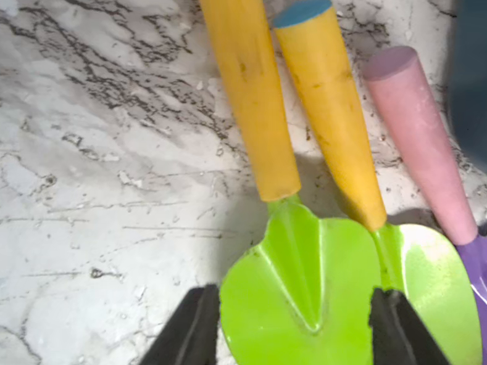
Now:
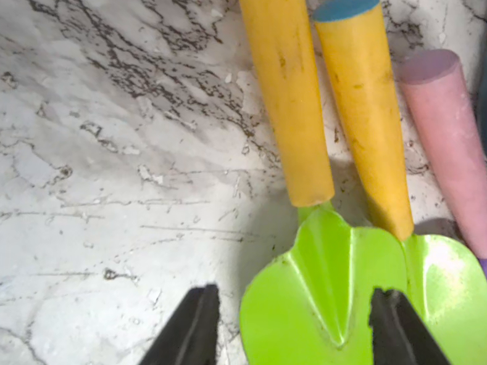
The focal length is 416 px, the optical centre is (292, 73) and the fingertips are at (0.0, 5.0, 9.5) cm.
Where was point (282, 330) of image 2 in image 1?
[258, 318]
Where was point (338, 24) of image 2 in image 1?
[293, 29]
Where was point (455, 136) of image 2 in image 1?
[418, 128]
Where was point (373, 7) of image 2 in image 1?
[324, 10]
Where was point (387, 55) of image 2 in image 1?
[345, 55]
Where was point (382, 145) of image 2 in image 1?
[346, 140]
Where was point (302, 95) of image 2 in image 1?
[263, 97]
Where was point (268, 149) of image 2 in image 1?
[241, 150]
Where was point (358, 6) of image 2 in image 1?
[310, 11]
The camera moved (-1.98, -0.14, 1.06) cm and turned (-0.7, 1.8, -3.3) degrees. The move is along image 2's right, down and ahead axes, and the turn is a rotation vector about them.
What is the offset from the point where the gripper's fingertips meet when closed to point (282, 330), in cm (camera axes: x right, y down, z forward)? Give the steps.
In image 1: (258, 318)
Lens distortion: small
With the camera's turn undone = (258, 318) rotated by (0.7, -1.8, 3.3) degrees = (231, 309)
Shift in x = 231 − 282 = -51 px
Pixels from centre = 231 − 292 = -61 px
Depth = (focal length × move right − pixels from centre × move ahead) / shift = (416 × (-1.98) − (-61) × 1.06) / (-51) = (-823.68 − (-64.66)) / (-51) = -759.02 / (-51) = 14.9 cm
Right of the camera ≈ -0.4 cm
Down from the camera ≈ 8.6 cm
From the fingertips = (right, down, depth) − fingertips = (-0.4, 8.6, 14.9) − (0.0, 5.0, 9.5) = (-0.4, 3.6, 5.4) cm
Between the fingers? no
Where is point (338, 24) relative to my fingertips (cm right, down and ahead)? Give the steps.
In image 1: (293, 29)
Lens distortion: small
With the camera's turn undone = (293, 29) rotated by (0.7, -1.8, 3.3) degrees = (283, 24)
Shift in x = 283 − 338 = -55 px
Pixels from centre = 283 − 292 = -9 px
Depth = (focal length × move right − pixels from centre × move ahead) / shift = (416 × (-1.98) − (-9) × 1.06) / (-55) = (-823.68 − (-9.54)) / (-55) = -814.14 / (-55) = 14.8 cm
Right of the camera = (x − centre x) × depth / focal length = (338 − 292) × 14.8 / 416 = 1.6 cm
Down from the camera = (y − centre y) × depth / focal length = (24 − 73) × 14.8 / 416 = -1.7 cm
From the fingertips = (right, down, depth) − fingertips = (1.6, -1.7, 14.8) − (0.0, 5.0, 9.5) = (1.6, -6.7, 5.3) cm
Between the fingers? no
